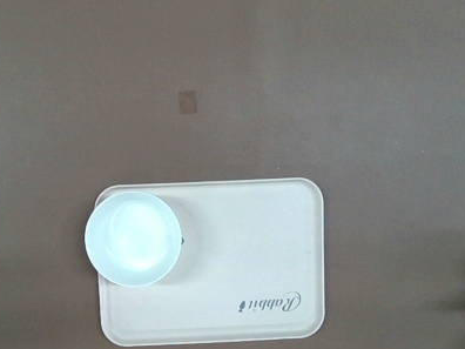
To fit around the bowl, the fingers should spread 5 inches.
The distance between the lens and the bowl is 23 inches.
